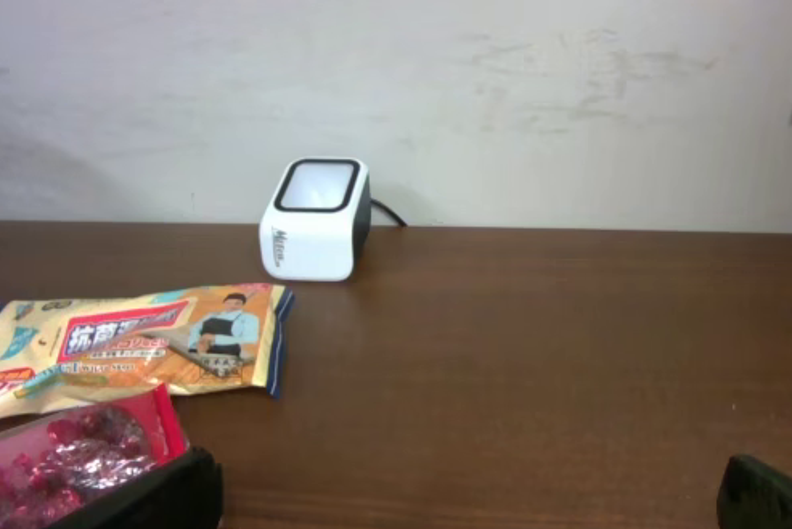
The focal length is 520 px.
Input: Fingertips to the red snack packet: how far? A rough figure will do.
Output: 27 cm.
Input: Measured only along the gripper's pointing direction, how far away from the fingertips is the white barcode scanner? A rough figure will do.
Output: 39 cm.
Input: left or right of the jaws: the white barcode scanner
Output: Left.
